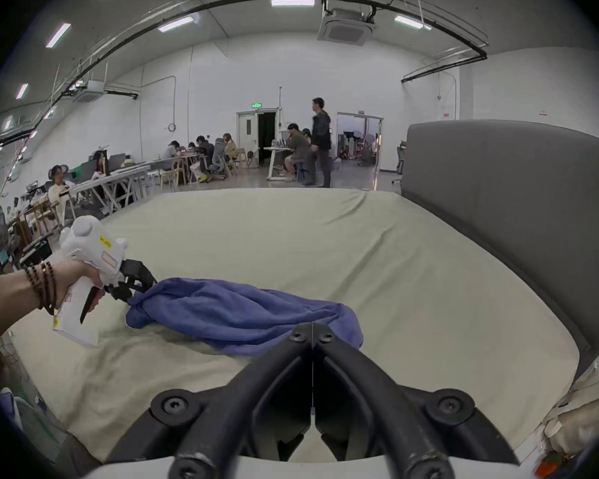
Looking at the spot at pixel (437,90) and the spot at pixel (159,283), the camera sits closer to the spot at pixel (159,283).
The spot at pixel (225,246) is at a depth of 568 mm.
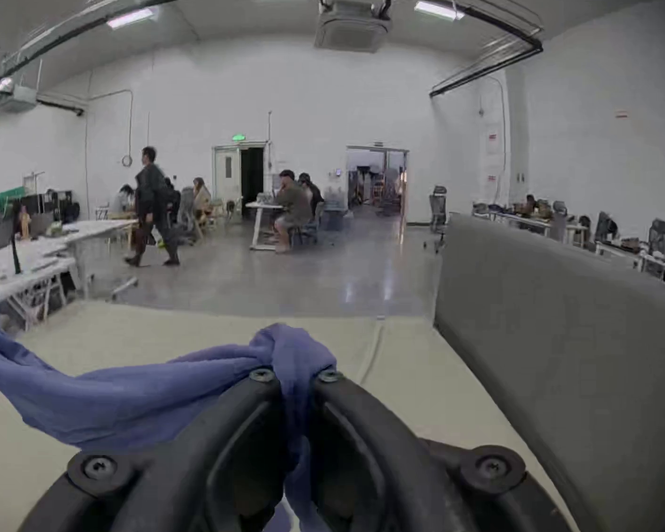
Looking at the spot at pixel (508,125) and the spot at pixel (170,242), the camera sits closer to the spot at pixel (170,242).
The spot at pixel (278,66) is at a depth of 5514 mm.
